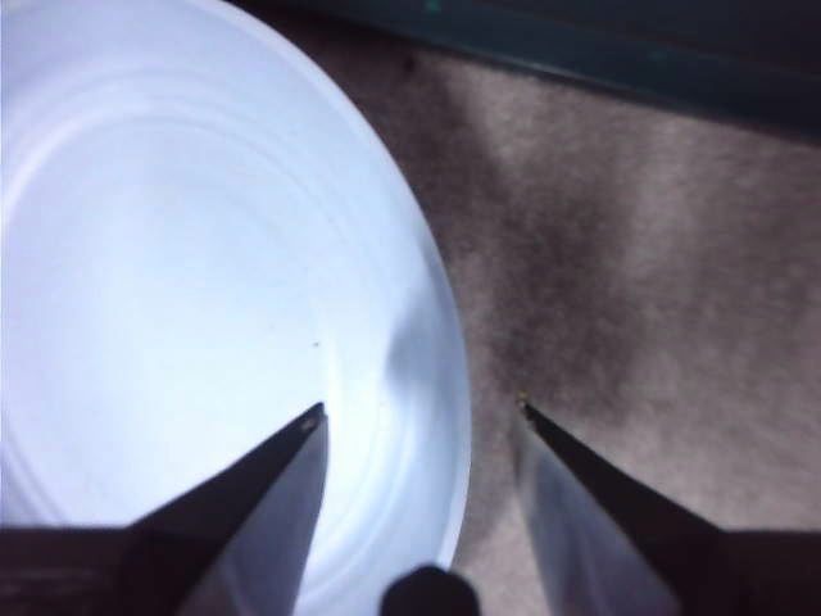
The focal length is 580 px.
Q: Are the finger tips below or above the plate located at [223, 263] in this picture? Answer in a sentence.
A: In the picture, the finger tips are below the plate located at [223, 263].
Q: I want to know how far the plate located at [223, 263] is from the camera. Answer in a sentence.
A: The camera is 15.5cm from the plate.
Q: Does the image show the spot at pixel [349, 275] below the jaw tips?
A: No.
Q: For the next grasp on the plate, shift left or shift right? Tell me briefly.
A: Left, no doubt.
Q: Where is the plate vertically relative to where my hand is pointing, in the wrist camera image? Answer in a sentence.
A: I'd say 2.7cm up.
